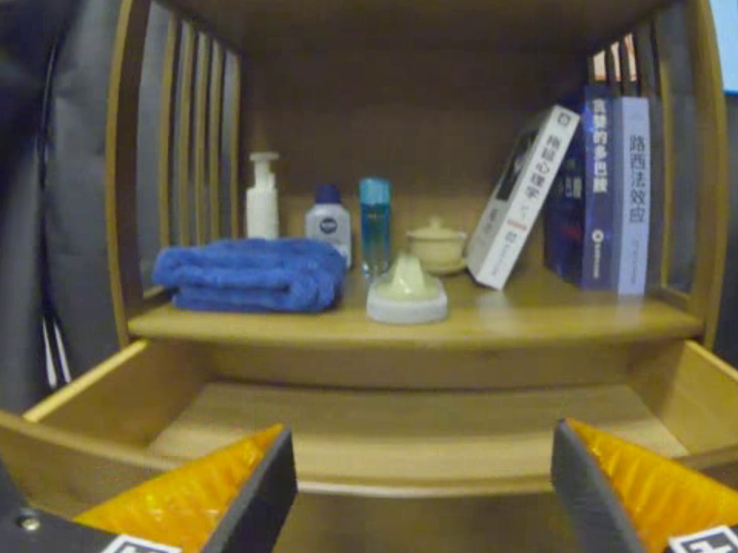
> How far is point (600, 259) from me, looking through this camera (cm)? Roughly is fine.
54 centimetres or so.
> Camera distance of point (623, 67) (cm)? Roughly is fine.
Estimated at 53 centimetres.
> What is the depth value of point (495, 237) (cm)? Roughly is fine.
About 57 centimetres.
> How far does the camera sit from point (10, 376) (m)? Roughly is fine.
It's about 0.69 metres away.
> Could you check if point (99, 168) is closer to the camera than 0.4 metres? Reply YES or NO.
NO
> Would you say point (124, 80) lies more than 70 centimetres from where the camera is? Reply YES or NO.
NO
